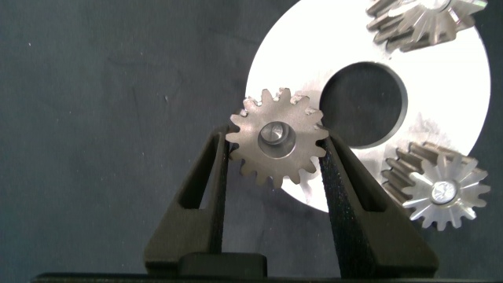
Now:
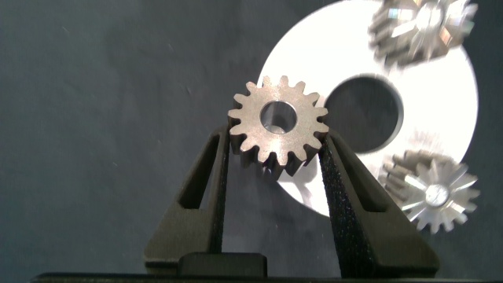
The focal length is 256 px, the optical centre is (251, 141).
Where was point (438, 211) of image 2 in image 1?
[444, 208]
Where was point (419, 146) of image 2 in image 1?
[424, 138]
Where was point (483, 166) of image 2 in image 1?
[497, 152]
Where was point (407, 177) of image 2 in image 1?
[411, 173]
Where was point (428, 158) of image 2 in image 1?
[434, 151]
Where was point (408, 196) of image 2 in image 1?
[412, 194]
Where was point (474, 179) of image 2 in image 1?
[484, 175]
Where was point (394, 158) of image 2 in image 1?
[397, 151]
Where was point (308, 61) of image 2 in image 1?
[299, 54]
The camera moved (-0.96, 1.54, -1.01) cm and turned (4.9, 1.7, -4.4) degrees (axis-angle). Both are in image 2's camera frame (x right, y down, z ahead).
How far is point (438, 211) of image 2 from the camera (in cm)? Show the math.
Match in image 1: (444, 208)
Lens distortion: small
Corrected for the turn = (444, 208) rotated by (-4.9, -1.7, 4.4) degrees = (431, 245)
Parallax in y = 245 - 211 = 34 px
Pixels from centre = 245 - 141 = 104 px
Depth = (focal length * move down - pixels from centre * move ahead) / parallax = (256 * 1.54 - 104 * (-1.01)) / 34 = (394.24 - (-105.04)) / 34 = 499.28 / 34 = 14.7 cm
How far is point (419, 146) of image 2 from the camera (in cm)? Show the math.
Match in image 1: (424, 138)
Lens distortion: small
Corrected for the turn = (424, 138) rotated by (-4.9, -1.7, 4.4) degrees = (413, 173)
Parallax in y = 173 - 146 = 27 px
Pixels from centre = 173 - 141 = 32 px
Depth = (focal length * move down - pixels from centre * move ahead) / parallax = (256 * 1.54 - 32 * (-1.01)) / 27 = (394.24 - (-32.32)) / 27 = 426.56 / 27 = 15.8 cm
